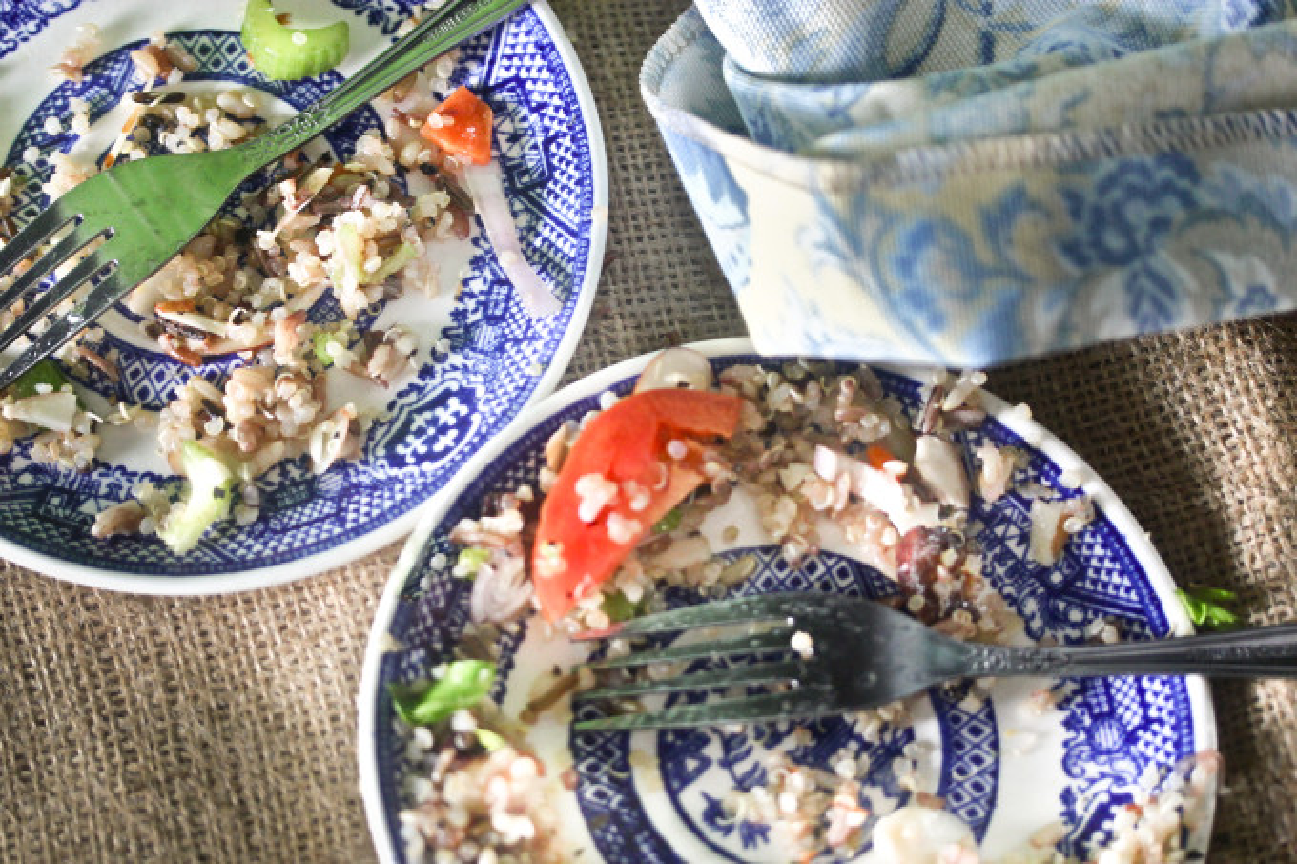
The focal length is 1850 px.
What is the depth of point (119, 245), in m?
0.36
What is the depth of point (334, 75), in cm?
38.9
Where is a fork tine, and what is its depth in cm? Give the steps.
Pixel: (723, 712)
Edge pixels: (573, 729), (836, 699)
Size in pixels = sqrt((836 - 573)^2 + (729 - 699)^2) = 265 px
Physical size: about 4.8 cm
Distance = focal length * physical size / size in pixels = 1850 * 4.8 / 265 = 33.5 cm
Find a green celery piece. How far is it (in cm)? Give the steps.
Pixel: (199, 498)
Edge pixels: (180, 554), (212, 452)
Size in pixels = sqrt((212 - 180)^2 + (554 - 452)^2) = 107 px
Physical size: about 2.0 cm
Distance = focal length * physical size / size in pixels = 1850 * 2.0 / 107 = 34.6 cm
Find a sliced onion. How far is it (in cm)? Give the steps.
Pixel: (508, 239)
Edge pixels: (473, 166), (544, 317)
Size in pixels = sqrt((544 - 473)^2 + (317 - 166)^2) = 167 px
Physical size: about 3.4 cm
Distance = focal length * physical size / size in pixels = 1850 * 3.4 / 167 = 37.7 cm
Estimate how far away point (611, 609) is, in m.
0.35
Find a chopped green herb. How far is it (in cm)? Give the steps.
Pixel: (445, 693)
Edge pixels: (397, 714), (494, 672)
Size in pixels = sqrt((494 - 397)^2 + (714 - 672)^2) = 106 px
Physical size: about 1.9 cm
Distance = focal length * physical size / size in pixels = 1850 * 1.9 / 106 = 33.2 cm
